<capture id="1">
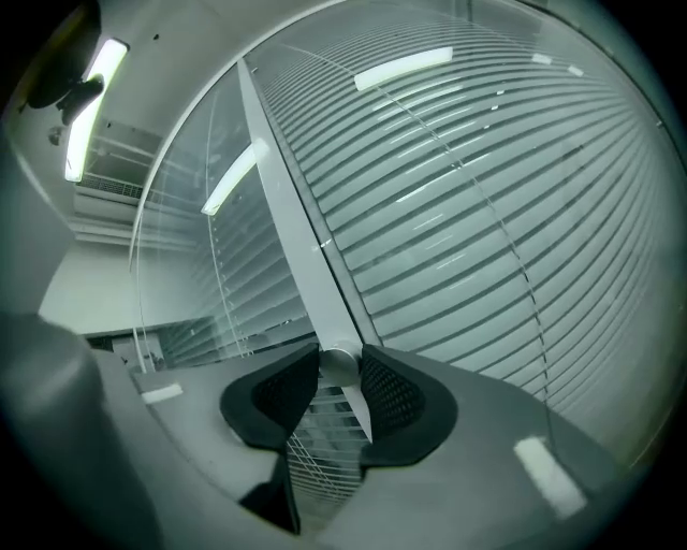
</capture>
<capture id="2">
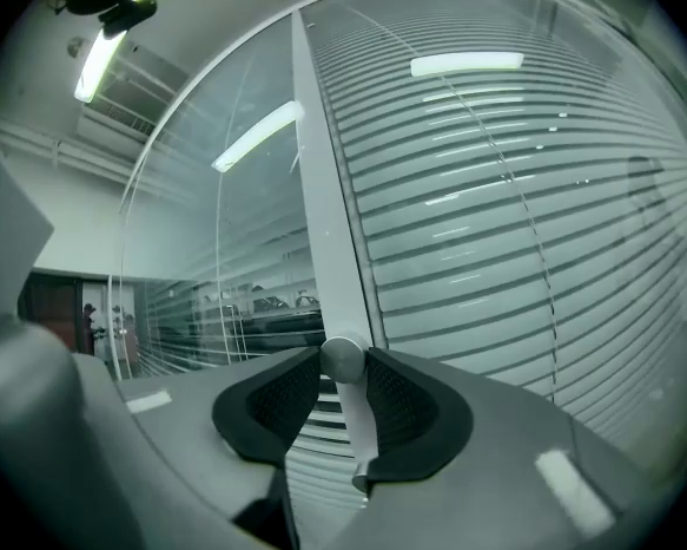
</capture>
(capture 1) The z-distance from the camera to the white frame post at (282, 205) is 0.140 m.
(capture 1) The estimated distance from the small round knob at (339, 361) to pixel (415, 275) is 0.090 m.
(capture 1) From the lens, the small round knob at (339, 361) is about 0.112 m away.
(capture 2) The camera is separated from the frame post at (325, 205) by 0.129 m.
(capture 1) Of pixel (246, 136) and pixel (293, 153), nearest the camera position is pixel (293, 153).
